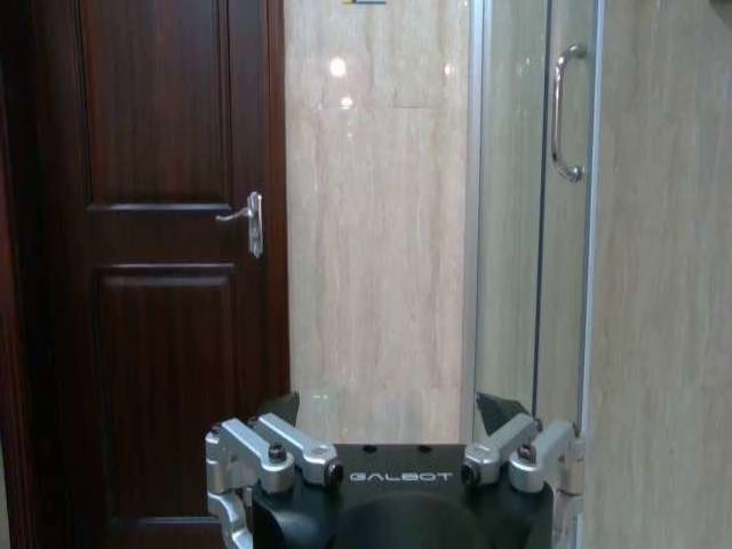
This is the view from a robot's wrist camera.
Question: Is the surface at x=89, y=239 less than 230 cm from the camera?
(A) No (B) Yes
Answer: B

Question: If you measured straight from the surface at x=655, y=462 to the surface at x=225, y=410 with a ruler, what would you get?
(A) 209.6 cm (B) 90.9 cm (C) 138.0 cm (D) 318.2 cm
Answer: C

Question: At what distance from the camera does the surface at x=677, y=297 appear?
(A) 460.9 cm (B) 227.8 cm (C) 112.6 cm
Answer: C

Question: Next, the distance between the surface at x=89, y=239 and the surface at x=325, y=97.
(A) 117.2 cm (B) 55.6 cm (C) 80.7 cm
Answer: C

